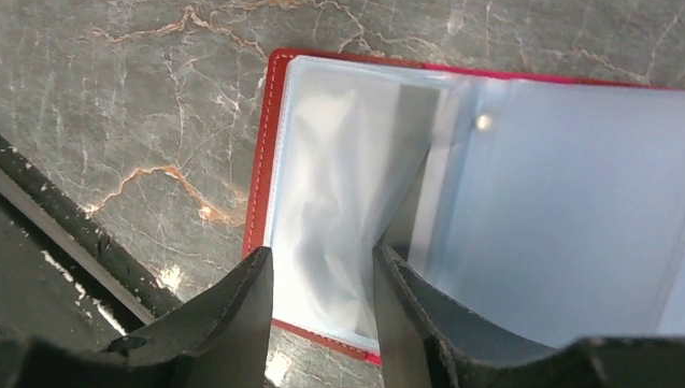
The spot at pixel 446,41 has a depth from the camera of 15 centimeters.
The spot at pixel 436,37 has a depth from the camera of 15 centimeters.
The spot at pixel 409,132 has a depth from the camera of 15 centimeters.
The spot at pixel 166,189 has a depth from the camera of 20 centimeters.
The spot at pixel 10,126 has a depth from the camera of 25 centimeters.
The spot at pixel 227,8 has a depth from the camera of 18 centimeters.
